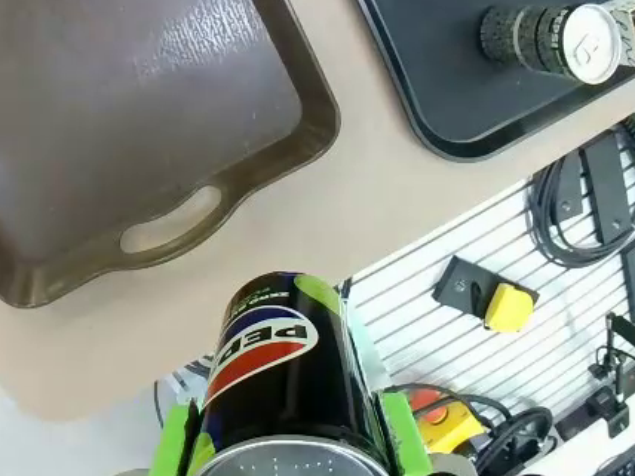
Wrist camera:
more distant: point [71, 108] or point [539, 126]: Point [539, 126]
lens-to-glossy brown tray at [27, 122] distance: 33.8 centimetres
shallower of point [566, 48] and point [333, 21]: Point [566, 48]
further back: point [114, 194] or point [20, 46]: Point [114, 194]
distance from point [336, 101] to the glossy brown tray at [27, 122]: 22.0 centimetres
point [336, 101] range from camera: 36.3 centimetres
